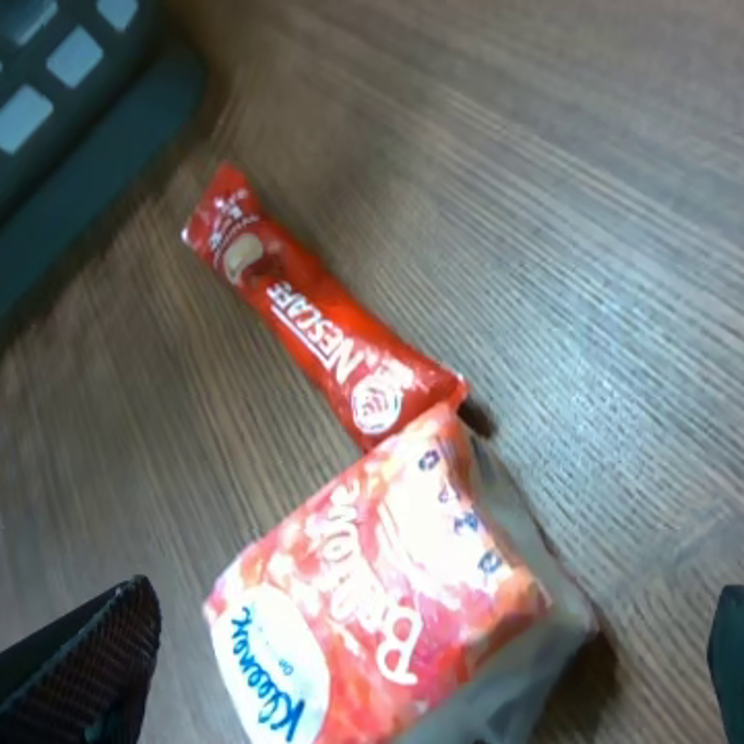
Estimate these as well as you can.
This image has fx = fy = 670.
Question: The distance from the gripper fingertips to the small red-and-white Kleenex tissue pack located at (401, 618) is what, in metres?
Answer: 0.027

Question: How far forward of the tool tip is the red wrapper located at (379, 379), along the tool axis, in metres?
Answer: 0.083

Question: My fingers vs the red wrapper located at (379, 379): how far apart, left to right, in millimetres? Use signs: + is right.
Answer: -14

